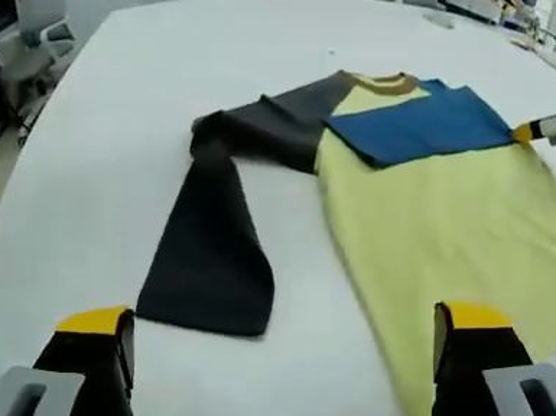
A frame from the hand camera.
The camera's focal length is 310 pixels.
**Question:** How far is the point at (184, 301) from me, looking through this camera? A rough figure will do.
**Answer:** approx. 19 cm

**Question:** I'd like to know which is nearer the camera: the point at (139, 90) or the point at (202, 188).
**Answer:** the point at (202, 188)

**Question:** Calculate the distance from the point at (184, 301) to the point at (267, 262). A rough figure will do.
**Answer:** approx. 6 cm

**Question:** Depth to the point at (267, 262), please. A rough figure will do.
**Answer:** approx. 21 cm

